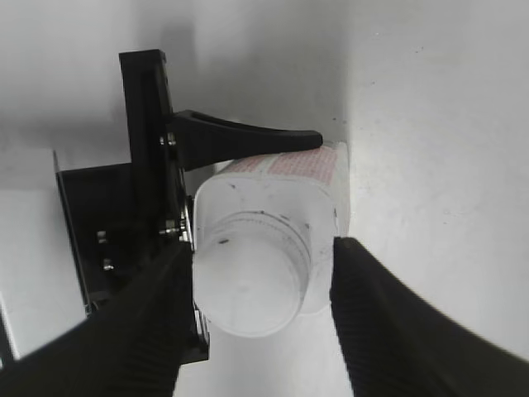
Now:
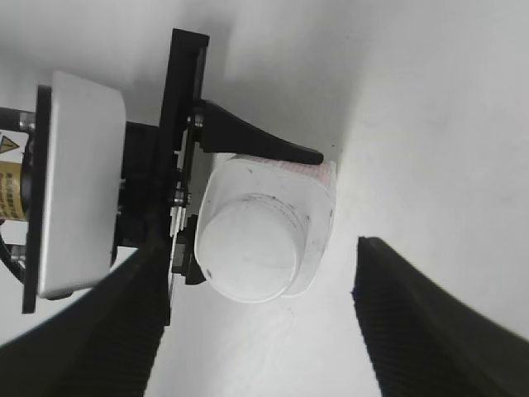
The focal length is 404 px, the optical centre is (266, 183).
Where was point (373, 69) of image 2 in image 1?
[355, 22]
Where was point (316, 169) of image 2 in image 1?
[315, 157]
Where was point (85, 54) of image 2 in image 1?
[58, 99]
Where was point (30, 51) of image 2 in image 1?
[8, 112]
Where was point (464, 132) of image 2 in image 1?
[482, 62]
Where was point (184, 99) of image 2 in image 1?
[152, 122]
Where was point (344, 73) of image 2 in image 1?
[323, 36]
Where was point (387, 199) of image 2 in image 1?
[412, 162]
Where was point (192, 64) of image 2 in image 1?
[150, 82]
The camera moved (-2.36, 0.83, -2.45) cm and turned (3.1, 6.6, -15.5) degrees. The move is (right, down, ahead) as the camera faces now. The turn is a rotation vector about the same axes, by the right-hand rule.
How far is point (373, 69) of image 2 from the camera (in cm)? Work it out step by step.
Match in image 1: (355, 22)
Lens distortion: small
Corrected for the turn = (355, 22) rotated by (-3.1, -6.6, 15.5) degrees = (342, 72)
Parallax in x = 342 − 373 = -31 px
Pixels from centre = 342 − 266 = 76 px
Depth = (focal length × move right − pixels from centre × move ahead) / parallax = (404 × (-2.36) − 76 × (-2.45)) / (-31) = (-953.44 − (-186.2)) / (-31) = -767.24 / (-31) = 24.7 cm
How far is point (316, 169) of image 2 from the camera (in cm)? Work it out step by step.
Match in image 1: (315, 157)
Lens distortion: small
Corrected for the turn = (315, 157) rotated by (-3.1, -6.6, 15.5) degrees = (271, 186)
Parallax in x = 271 − 316 = -45 px
Pixels from centre = 271 − 266 = 5 px
Depth = (focal length × move right − pixels from centre × move ahead) / parallax = (404 × (-2.36) − 5 × (-2.45)) / (-45) = (-953.44 − (-12.25)) / (-45) = -941.19 / (-45) = 20.9 cm
